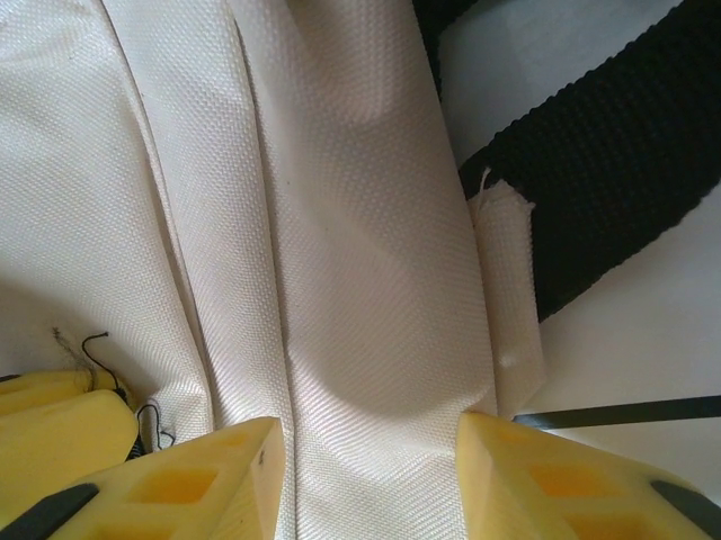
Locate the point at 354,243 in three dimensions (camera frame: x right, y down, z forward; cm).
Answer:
(-0.1, -0.6, 8.2)

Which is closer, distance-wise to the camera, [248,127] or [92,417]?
[248,127]

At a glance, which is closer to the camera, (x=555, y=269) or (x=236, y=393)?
(x=555, y=269)

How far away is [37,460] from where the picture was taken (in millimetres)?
95

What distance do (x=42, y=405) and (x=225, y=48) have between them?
92 mm

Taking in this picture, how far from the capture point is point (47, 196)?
0.109 metres

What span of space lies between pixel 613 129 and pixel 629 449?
61 millimetres

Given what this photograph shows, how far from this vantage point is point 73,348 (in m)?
0.126

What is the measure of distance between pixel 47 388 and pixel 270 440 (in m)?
0.076

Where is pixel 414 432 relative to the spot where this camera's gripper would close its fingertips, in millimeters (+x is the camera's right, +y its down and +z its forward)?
(9, -1, 0)

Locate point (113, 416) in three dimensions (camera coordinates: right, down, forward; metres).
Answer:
(-0.063, 0.036, 0.113)

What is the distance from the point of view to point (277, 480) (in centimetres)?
8.9

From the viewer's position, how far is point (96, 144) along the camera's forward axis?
104 millimetres

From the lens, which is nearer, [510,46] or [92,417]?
[510,46]

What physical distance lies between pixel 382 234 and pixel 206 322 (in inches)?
2.15

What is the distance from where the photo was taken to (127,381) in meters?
0.124

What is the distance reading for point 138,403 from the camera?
4.94 inches

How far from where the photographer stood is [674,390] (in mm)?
80

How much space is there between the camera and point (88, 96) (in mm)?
101

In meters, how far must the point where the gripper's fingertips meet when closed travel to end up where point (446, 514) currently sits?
0.026

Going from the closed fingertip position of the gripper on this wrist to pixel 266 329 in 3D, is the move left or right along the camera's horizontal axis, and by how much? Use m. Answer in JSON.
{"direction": "left", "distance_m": 0.023}

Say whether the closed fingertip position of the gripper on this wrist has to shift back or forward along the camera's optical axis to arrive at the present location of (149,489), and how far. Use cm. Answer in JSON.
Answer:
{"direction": "back", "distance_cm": 2.6}

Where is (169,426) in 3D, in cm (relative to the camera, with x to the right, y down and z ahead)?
(-5.2, 4.2, 12.1)

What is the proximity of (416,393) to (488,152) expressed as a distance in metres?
0.048

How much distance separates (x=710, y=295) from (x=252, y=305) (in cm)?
8.6
